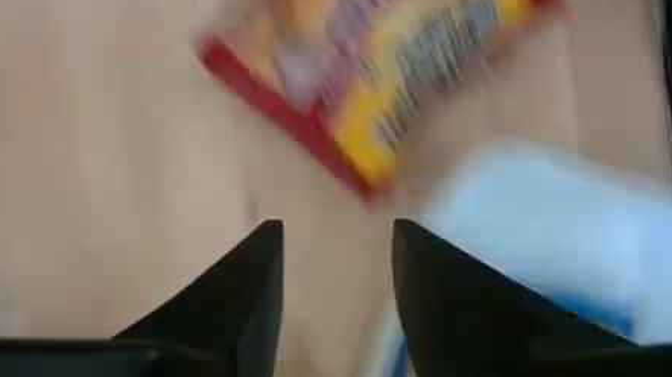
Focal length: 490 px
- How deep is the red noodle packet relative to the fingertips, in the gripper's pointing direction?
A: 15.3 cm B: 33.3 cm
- A
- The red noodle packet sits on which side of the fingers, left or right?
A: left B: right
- B
